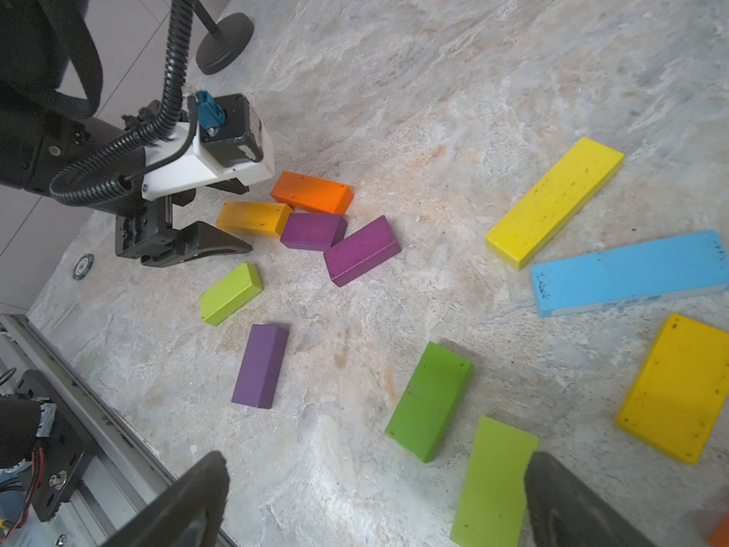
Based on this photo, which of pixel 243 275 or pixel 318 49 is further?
pixel 318 49

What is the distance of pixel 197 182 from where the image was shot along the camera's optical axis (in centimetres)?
22.5

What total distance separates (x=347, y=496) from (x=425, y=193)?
8.59 inches

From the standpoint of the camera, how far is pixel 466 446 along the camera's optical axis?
0.576ft

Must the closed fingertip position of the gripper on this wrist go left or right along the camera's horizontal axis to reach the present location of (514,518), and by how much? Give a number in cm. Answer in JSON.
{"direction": "right", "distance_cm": 7.0}

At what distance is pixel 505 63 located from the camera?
0.921 feet

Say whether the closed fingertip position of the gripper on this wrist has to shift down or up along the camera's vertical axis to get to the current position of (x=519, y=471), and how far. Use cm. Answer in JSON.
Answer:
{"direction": "down", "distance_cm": 3.9}

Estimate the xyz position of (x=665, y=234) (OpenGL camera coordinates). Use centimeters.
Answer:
(17.7, 2.1, -17.4)

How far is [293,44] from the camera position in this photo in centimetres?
47.1

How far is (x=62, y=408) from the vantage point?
34.5 cm

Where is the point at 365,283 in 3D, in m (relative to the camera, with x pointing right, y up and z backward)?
(0.001, -0.008, -0.253)

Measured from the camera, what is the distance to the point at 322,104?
37.9 centimetres

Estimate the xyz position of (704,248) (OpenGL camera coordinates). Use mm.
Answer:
(177, 12, -154)

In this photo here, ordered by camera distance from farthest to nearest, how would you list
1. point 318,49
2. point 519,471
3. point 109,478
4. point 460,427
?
point 318,49, point 109,478, point 460,427, point 519,471

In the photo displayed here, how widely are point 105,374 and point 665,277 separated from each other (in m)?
0.507

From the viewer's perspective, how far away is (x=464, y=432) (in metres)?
0.179

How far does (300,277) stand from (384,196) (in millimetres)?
103

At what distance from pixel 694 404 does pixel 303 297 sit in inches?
9.95

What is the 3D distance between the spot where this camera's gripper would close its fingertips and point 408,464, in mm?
111

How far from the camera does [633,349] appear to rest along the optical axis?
0.159 m

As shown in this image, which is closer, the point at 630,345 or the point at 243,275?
the point at 630,345

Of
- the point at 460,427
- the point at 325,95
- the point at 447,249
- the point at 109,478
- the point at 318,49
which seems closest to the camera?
the point at 460,427

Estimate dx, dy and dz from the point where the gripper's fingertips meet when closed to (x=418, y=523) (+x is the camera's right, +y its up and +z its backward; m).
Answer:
(0.028, -0.080, -0.078)

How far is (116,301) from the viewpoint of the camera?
406 millimetres

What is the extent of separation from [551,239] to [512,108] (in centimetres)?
12.1

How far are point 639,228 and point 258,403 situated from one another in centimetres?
28.0

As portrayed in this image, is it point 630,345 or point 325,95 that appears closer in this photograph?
point 630,345
